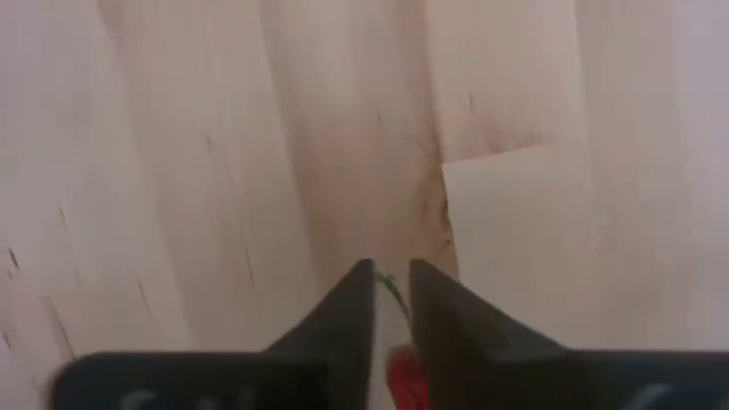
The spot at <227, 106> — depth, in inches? 4in
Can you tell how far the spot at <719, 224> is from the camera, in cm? 12cm
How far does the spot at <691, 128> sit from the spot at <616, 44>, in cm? 4cm
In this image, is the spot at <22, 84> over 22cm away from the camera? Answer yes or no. no
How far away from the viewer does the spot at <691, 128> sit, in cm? 11cm
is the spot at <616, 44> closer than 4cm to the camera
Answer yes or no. no
